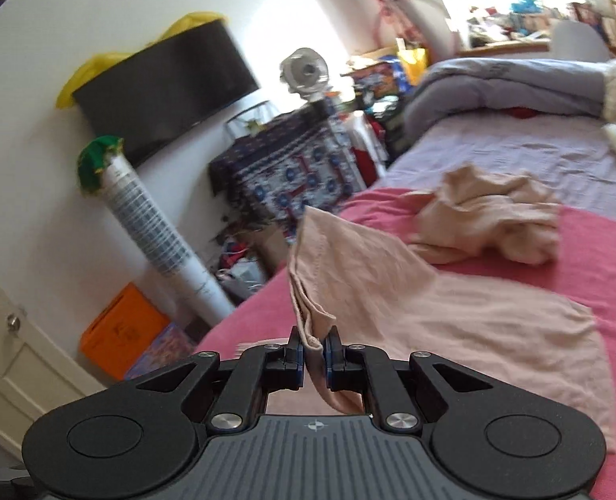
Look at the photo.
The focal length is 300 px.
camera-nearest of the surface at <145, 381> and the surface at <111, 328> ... the surface at <145, 381>
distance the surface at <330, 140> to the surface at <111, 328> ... 57.0 inches
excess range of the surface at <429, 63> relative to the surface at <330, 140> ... 12.3 inches
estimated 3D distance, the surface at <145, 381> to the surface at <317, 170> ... 61.6 inches
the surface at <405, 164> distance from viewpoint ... 28.9 inches
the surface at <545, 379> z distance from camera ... 8.1 inches
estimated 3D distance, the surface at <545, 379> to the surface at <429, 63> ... 95.3 inches
